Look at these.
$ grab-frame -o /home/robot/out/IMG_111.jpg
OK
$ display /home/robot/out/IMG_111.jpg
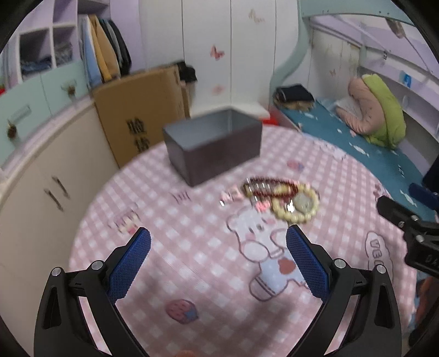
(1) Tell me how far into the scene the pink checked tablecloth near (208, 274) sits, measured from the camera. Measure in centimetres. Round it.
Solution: 16
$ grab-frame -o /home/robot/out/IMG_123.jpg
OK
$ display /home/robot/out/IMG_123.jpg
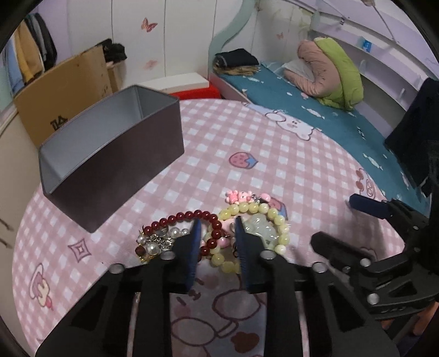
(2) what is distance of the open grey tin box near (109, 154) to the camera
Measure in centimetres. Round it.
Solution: 11
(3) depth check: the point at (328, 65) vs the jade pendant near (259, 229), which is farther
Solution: point at (328, 65)
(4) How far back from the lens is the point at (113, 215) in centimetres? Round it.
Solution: 14
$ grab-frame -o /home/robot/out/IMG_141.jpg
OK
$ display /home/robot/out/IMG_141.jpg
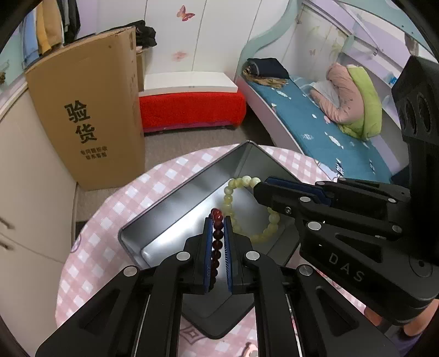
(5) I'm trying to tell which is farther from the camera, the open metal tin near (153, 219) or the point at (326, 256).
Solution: open metal tin near (153, 219)
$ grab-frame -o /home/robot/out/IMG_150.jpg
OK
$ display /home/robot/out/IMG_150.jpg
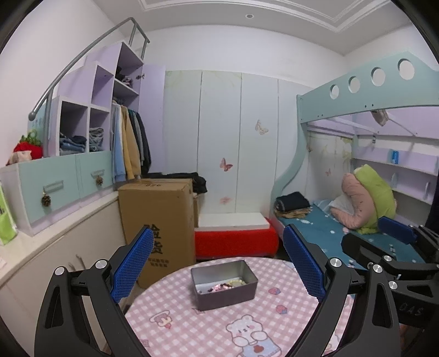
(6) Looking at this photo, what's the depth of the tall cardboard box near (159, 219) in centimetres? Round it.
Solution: 96
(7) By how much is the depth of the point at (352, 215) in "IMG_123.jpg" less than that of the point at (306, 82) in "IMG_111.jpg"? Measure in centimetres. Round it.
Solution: 115
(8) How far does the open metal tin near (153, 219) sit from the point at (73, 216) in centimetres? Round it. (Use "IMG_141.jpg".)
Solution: 98
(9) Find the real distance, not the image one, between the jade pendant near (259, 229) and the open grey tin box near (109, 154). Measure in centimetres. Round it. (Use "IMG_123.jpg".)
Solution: 14
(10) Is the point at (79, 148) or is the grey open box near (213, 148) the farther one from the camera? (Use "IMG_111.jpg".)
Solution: point at (79, 148)
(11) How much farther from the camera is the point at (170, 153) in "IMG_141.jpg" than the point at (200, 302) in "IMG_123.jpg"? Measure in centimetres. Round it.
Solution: 102
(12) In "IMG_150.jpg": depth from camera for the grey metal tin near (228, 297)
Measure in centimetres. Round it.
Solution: 32
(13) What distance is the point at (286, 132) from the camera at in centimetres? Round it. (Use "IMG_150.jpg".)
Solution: 161
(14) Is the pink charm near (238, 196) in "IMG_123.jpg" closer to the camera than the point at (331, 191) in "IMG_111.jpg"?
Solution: Yes.
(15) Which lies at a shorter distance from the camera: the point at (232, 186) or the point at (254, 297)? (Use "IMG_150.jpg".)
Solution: point at (254, 297)
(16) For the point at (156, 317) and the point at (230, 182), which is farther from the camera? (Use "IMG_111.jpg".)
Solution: point at (230, 182)
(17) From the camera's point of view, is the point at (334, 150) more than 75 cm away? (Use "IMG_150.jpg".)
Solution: Yes.
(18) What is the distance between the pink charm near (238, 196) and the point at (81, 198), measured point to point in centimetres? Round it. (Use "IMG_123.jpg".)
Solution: 14
